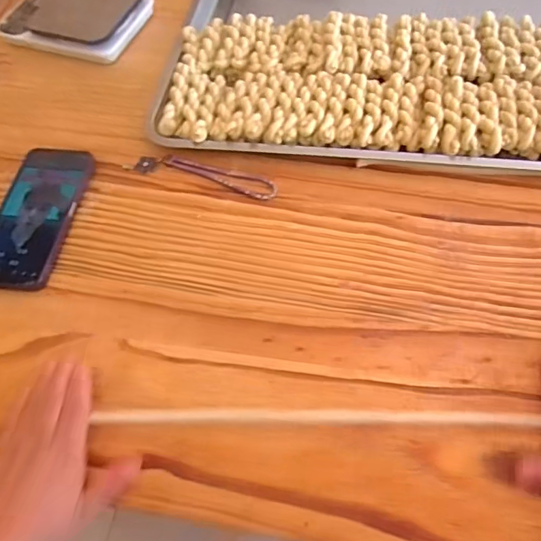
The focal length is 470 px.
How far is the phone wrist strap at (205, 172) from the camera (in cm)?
49.7
